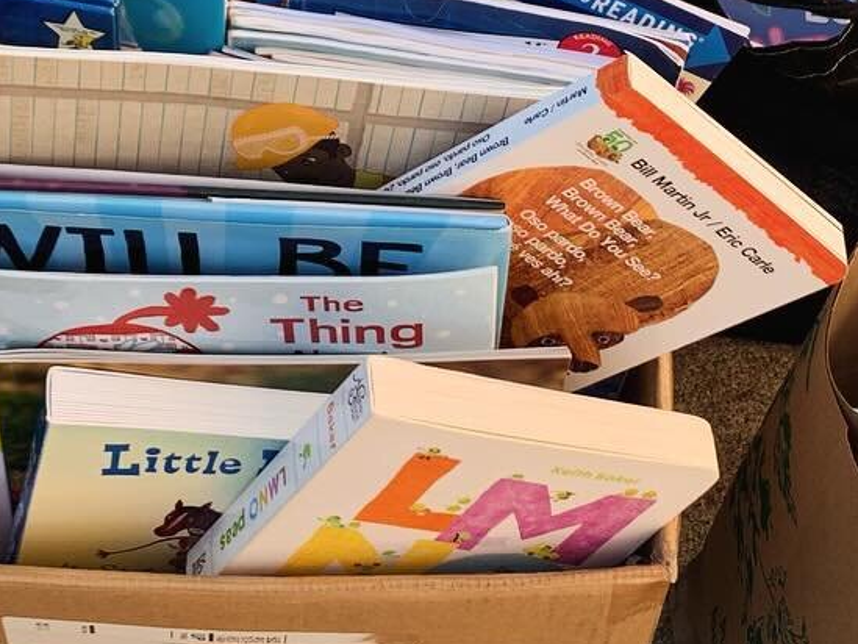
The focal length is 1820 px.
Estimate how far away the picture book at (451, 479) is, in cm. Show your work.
Edge pixels: (244, 489), (718, 479)
Physical span ≈ 26.6 cm
Span in the image = √((718 - 244)² + (489 - 479)²) = 474 px
Depth = focal length · physical span / span in the image = 1820 · 26.6 / 474 = 102.1 cm
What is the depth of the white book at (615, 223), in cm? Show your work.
Edge pixels: (503, 339), (792, 185)
Physical span ≈ 20.2 cm
Span in the image = √((792 - 503)² + (339 - 185)²) = 327 px
Depth = focal length · physical span / span in the image = 1820 · 20.2 / 327 = 112.4 cm
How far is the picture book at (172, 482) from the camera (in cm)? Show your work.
Edge pixels: (44, 399), (326, 399)
Physical span ≈ 16.5 cm
Span in the image = 326 - 44 = 282 px
Depth = focal length · physical span / span in the image = 1820 · 16.5 / 282 = 106.5 cm
